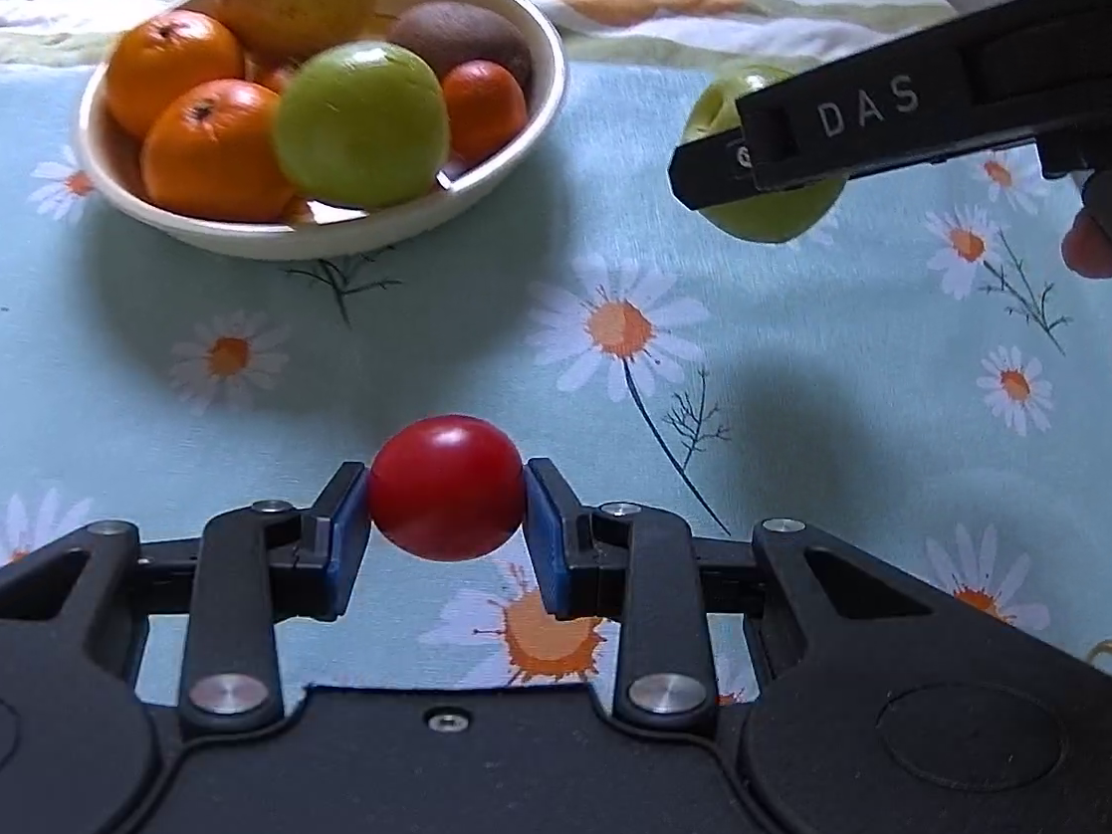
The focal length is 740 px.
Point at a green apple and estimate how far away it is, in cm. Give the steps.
Location: (362, 117)
Edge pixels: (274, 124), (447, 124)
Apparent size = 447 - 274 = 173 px
Physical size ≈ 5.2 cm
Depth = focal length × physical size / apparent size = 740 × 5.2 / 173 = 22.2 cm
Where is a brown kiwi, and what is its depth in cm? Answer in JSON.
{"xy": [446, 33], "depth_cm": 28.3}
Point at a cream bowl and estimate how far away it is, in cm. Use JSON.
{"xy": [335, 230], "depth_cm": 22.4}
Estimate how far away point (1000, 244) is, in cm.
26.5
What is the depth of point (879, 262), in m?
0.259
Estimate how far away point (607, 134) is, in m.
0.303
